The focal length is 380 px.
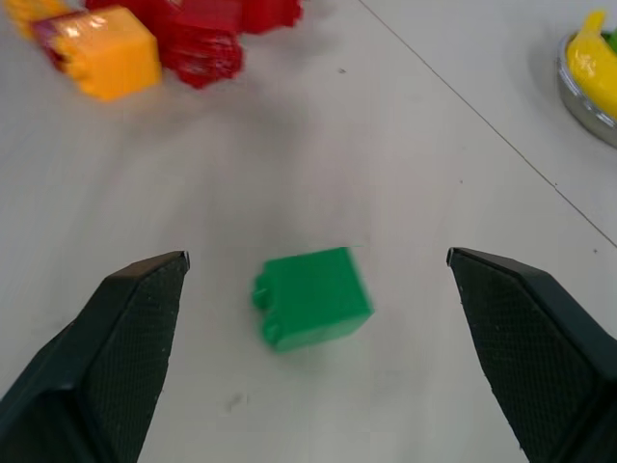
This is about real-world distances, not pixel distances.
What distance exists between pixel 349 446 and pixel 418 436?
2.7 cm

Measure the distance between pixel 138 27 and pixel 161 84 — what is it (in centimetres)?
3.4

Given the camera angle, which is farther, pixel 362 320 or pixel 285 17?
pixel 285 17

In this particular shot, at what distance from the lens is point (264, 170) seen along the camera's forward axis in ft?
0.70

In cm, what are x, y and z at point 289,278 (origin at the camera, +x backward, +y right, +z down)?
(-15.0, -0.5, 1.9)

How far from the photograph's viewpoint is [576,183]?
0.25 metres

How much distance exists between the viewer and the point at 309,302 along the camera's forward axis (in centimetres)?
14.6

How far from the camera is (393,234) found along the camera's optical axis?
0.663 ft

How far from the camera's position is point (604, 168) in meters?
0.26

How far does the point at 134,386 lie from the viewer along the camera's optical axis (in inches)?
2.74

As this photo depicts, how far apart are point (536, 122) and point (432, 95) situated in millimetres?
81

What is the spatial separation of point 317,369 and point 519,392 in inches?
3.82

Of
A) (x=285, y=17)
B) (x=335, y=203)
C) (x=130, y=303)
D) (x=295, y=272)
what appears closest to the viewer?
(x=130, y=303)

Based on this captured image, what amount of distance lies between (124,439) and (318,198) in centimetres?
15.9

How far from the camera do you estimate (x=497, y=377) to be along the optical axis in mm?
80

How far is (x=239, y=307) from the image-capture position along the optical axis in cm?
16.6

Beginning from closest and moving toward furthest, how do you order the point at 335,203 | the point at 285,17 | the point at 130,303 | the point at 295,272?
the point at 130,303, the point at 295,272, the point at 335,203, the point at 285,17

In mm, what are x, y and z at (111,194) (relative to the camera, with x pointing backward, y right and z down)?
(-190, -96, -18)

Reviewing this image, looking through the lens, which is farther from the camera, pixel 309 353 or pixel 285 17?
pixel 285 17

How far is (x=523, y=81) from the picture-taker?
30.4 cm

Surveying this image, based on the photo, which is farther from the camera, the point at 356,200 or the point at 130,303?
the point at 356,200

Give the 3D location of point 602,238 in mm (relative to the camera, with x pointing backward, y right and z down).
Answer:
(-230, 183, 5)
